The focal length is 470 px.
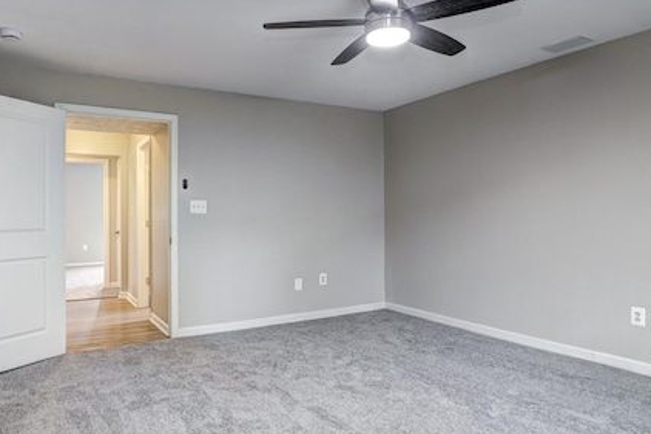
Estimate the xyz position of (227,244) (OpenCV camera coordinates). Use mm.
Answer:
(-972, 272, 4534)

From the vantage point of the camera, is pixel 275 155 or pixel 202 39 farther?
pixel 275 155

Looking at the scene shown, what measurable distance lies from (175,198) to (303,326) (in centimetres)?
177

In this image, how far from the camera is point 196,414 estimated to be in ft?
8.47

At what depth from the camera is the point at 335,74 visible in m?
4.07

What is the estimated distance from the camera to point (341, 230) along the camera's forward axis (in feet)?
17.3

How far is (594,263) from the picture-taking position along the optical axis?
144 inches

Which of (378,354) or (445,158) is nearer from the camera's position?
(378,354)

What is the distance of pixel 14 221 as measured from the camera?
3.26 metres

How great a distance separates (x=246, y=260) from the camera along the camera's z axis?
4.64 metres

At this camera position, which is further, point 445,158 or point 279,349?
point 445,158

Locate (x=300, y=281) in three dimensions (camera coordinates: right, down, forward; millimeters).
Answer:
(-284, 688, 4970)

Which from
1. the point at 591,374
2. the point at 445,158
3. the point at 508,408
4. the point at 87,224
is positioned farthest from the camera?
the point at 87,224

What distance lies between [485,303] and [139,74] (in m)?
3.70

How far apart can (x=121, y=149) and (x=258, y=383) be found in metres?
4.69

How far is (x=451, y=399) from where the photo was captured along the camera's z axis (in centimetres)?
290

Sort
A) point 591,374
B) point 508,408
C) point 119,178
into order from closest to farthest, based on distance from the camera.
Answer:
point 508,408
point 591,374
point 119,178

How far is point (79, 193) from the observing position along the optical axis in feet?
31.6

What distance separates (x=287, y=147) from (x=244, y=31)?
75.4 inches

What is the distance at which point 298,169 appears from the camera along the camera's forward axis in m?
4.98

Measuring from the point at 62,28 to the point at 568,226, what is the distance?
3.94 metres

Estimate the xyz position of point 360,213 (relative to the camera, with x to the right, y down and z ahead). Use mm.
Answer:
(383, -37, 5420)

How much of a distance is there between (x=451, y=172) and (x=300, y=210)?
5.20ft
